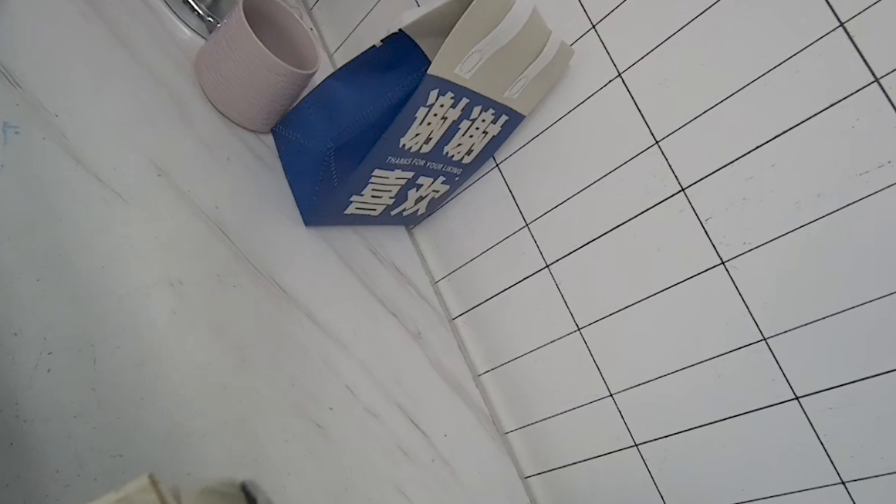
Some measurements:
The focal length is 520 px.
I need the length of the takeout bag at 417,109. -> 11.3 inches
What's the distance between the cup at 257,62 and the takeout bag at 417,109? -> 6.3 inches
